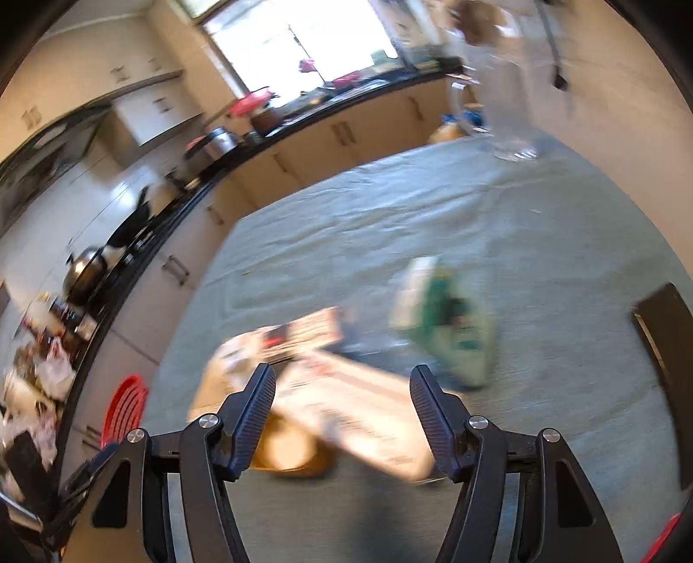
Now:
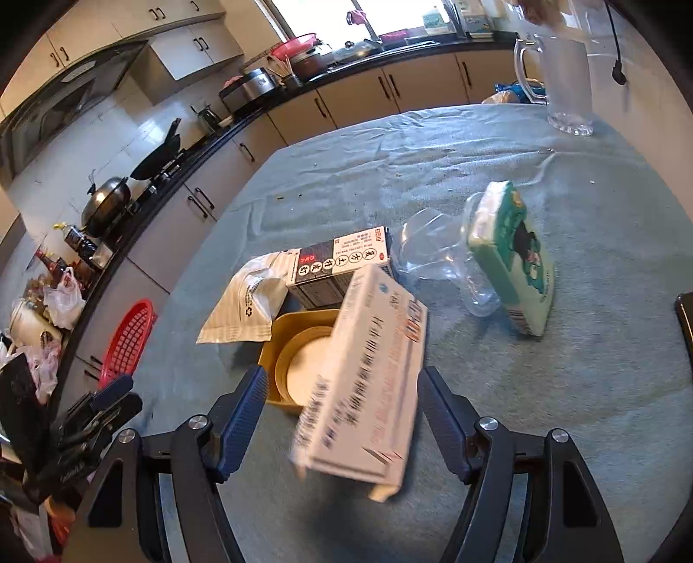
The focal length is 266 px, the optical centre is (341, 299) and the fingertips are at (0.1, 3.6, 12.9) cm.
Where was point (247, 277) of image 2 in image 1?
[222, 359]
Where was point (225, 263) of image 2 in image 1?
[203, 344]
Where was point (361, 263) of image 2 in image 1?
[317, 343]
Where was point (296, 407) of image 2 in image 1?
[279, 469]
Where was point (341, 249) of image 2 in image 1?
[299, 331]
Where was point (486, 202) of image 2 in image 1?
[412, 284]
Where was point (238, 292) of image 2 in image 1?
[217, 373]
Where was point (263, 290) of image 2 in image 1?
[238, 370]
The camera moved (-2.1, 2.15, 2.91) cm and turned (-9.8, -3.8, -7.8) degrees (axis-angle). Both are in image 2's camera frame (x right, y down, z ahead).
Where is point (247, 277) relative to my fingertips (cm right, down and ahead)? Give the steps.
Same point in image 1: (222, 359)
Lens distortion: too large to triangulate
Depth ≈ 18.5 cm
Right of the camera ≈ -6.9 cm
Down from the camera ≈ -1.6 cm
Offset = (right, down, depth) - fingertips = (-6.9, -1.6, 18.5) - (0.1, 3.6, 12.9) = (-7.0, -5.2, 5.6) cm
Between the fingers? no
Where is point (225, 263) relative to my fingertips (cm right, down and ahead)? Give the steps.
Same point in image 1: (203, 344)
Lens distortion: too large to triangulate
Depth ≈ 31.7 cm
Right of the camera ≈ -15.0 cm
Down from the camera ≈ -4.5 cm
Offset = (right, down, depth) - fingertips = (-15.0, -4.5, 31.7) - (0.1, 3.6, 12.9) = (-15.1, -8.1, 18.8) cm
Between the fingers? no
